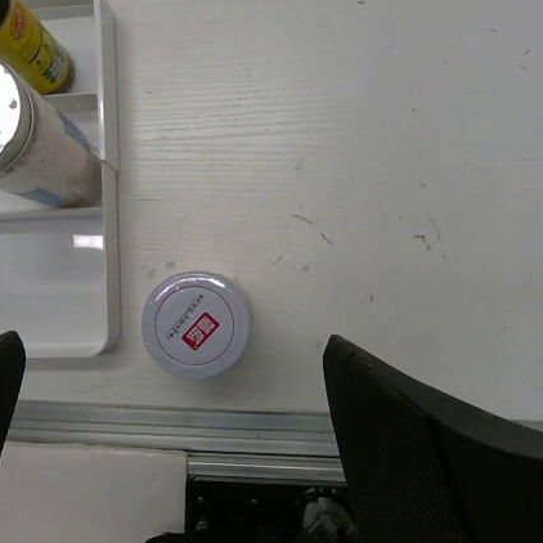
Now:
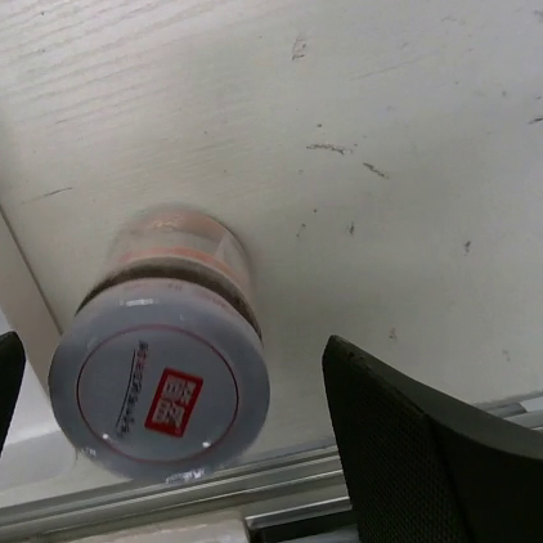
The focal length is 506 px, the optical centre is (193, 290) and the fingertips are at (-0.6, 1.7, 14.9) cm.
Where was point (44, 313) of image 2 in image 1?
[116, 260]
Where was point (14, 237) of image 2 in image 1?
[117, 215]
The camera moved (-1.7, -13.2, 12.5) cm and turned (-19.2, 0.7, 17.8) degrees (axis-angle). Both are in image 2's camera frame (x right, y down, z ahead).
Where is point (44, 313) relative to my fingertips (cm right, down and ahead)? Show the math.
Same point in image 1: (116, 260)
Lens distortion: small
Without the rotation = (116, 260) rotated by (19.2, -0.7, -17.8) degrees = (70, 111)
Disparity in y = 111 - 313 = -202 px
Pixels from centre = 111 - 290 = -179 px
Depth = (focal length * move down - pixels from centre * move ahead) / disparity = (506 * (-13.2) - (-179) * 12.5) / (-202) = (-6679.2 - (-2237.5)) / (-202) = -4441.7 / (-202) = 22.0 cm
Right of the camera = (x - centre x) * depth / focal length = (44 - 193) * 22.0 / 506 = -6.5 cm
Down from the camera = (y - centre y) * depth / focal length = (313 - 290) * 22.0 / 506 = 1.0 cm
From the fingertips = (right, down, depth) - fingertips = (-6.5, 1.0, 22.0) - (-0.6, 1.7, 14.9) = (-5.9, -0.7, 7.1) cm
Would closing now pinch that exact spot? no
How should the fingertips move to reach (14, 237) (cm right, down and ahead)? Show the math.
Same point in image 1: (117, 215)
Lens distortion: small
Without the rotation = (117, 215) rotated by (19.2, -0.7, -17.8) degrees = (53, 60)
Disparity in y = 60 - 237 = -177 px
Pixels from centre = 60 - 290 = -230 px
Depth = (focal length * move down - pixels from centre * move ahead) / disparity = (506 * (-13.2) - (-230) * 12.5) / (-177) = (-6679.2 - (-2875)) / (-177) = -3804.2 / (-177) = 21.5 cm
Right of the camera = (x - centre x) * depth / focal length = (14 - 193) * 21.5 / 506 = -7.6 cm
Down from the camera = (y - centre y) * depth / focal length = (237 - 290) * 21.5 / 506 = -2.3 cm
From the fingertips = (right, down, depth) - fingertips = (-7.6, -2.3, 21.5) - (-0.6, 1.7, 14.9) = (-7.0, -4.0, 6.6) cm
Would closing now pinch that exact spot? no
